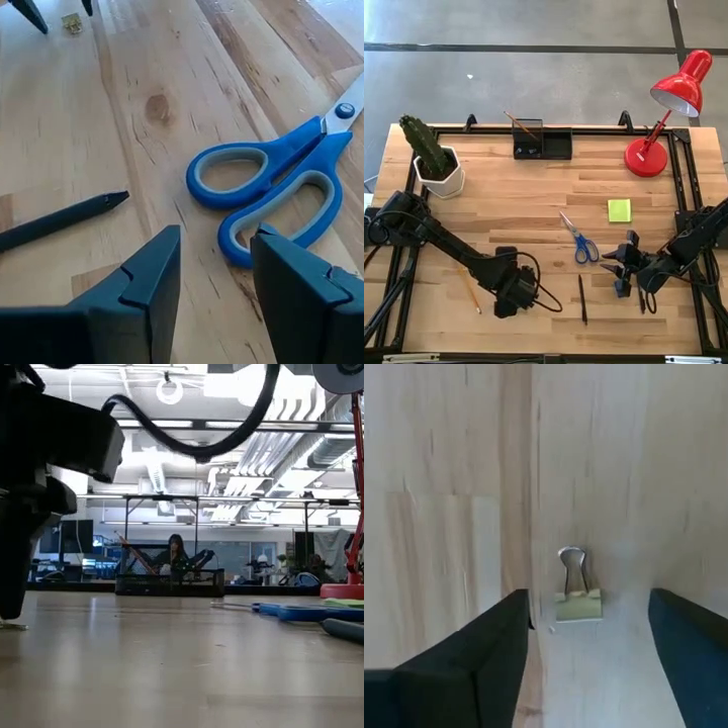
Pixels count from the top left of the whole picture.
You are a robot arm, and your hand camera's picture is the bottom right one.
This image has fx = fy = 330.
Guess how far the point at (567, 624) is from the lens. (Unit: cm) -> The point at (567, 624) sits 12.0 cm from the camera.
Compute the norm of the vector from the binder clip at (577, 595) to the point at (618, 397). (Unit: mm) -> The vector from the binder clip at (577, 595) to the point at (618, 397) has a length of 65 mm.
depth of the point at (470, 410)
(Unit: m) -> The range from the camera to the point at (470, 410) is 0.105 m.
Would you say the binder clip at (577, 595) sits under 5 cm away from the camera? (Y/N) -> N
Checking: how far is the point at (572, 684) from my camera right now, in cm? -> Seen from the camera, the point at (572, 684) lies at a depth of 12.6 cm.
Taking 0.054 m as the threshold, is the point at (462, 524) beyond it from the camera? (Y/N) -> Y
